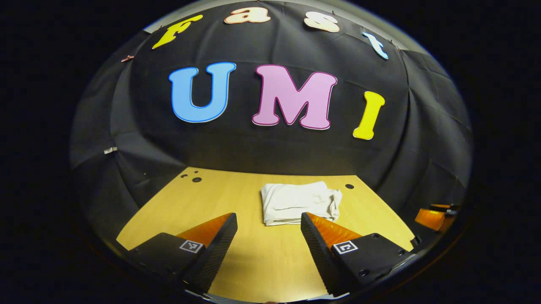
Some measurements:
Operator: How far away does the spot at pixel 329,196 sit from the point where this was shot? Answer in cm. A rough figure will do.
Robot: 53 centimeters.
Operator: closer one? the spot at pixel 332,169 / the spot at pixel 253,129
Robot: The spot at pixel 253,129.
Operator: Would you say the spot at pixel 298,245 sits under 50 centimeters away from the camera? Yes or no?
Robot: Yes.
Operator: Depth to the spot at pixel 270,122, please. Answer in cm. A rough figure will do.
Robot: 57 centimeters.
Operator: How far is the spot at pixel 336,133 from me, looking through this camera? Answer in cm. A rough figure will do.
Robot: 60 centimeters.
